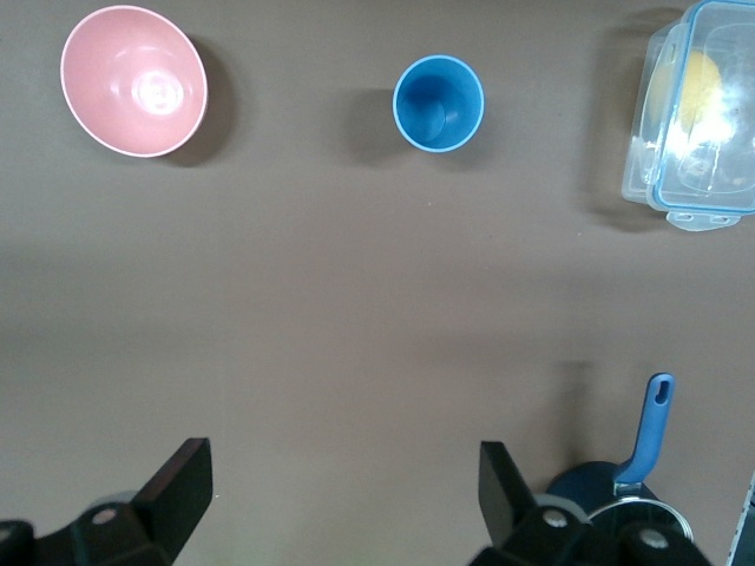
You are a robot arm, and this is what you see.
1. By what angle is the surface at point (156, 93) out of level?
4 deg.
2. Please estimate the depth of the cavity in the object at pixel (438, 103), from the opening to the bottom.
10.1 centimeters.
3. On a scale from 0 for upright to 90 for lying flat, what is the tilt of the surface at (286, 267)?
90 deg.
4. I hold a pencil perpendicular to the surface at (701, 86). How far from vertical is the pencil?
3 deg.
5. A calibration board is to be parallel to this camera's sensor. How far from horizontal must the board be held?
14 deg.
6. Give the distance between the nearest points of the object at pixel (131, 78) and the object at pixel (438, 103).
18.9 centimeters.
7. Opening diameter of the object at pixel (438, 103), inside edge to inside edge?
7.7 centimeters.
